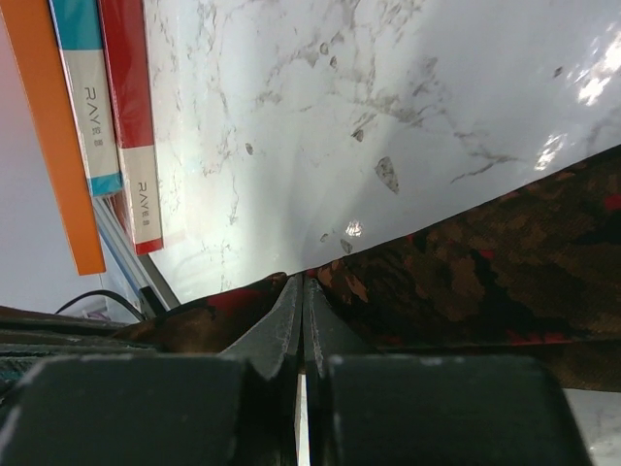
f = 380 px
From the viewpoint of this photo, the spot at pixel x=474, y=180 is 92 mm away.
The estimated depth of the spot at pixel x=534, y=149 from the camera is 80 mm.
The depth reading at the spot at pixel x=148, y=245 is 296 mm.
